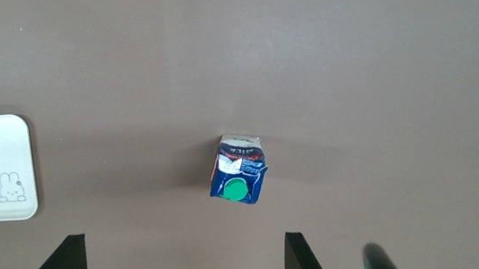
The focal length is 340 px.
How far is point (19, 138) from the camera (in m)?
0.678
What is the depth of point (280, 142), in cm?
66.0
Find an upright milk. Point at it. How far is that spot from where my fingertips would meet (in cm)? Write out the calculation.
Where the fingertips would meet: at (185, 238), depth ≈ 16.4 cm
Upright milk: at (239, 169), depth ≈ 46.7 cm
Forward = object depth − fingertip depth = 46.7 − 16.4 = 30.3 cm
Right of the fingertips ≈ 5.4 cm
Down from the fingertips ≈ 1.4 cm
Straight-line distance = √(forward² + right² + down²) = √(30.3² + 5.4² + 1.4²) = 30.8 cm
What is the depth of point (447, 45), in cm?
62.2
